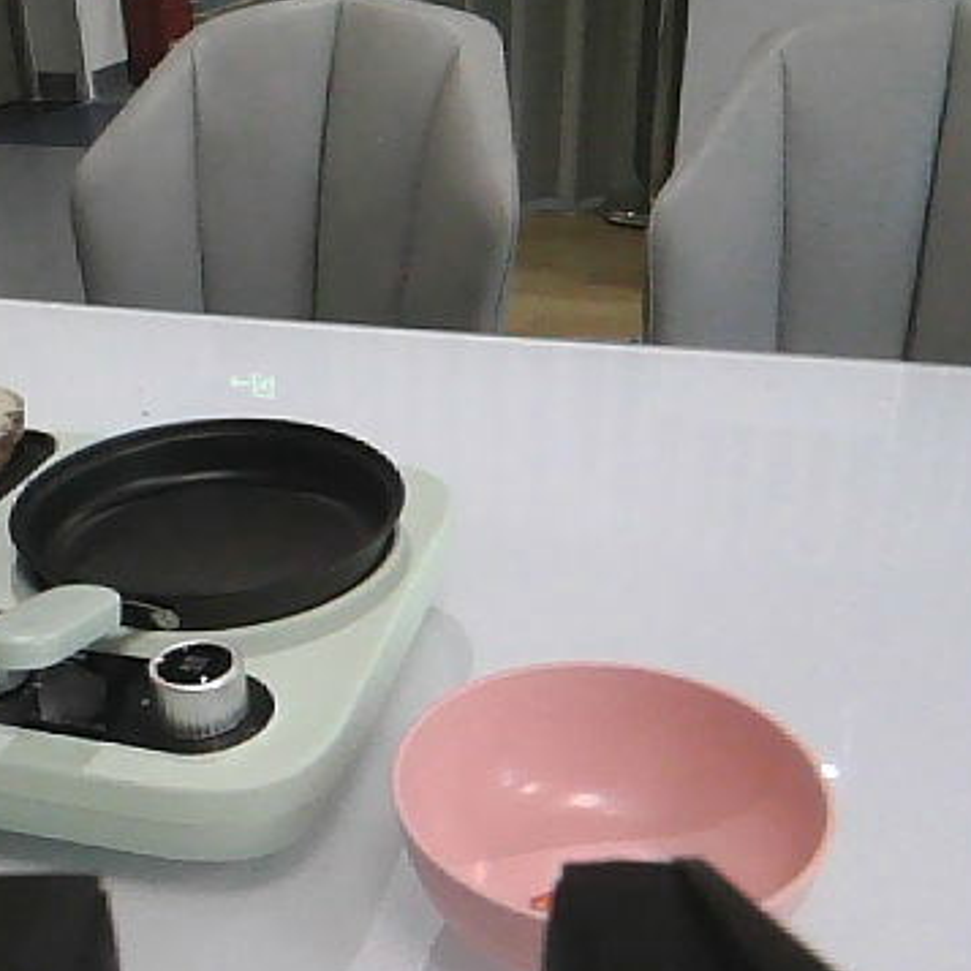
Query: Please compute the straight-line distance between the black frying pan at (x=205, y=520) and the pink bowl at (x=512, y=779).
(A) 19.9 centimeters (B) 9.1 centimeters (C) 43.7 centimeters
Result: A
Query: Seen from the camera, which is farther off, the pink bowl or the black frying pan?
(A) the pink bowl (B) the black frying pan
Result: B
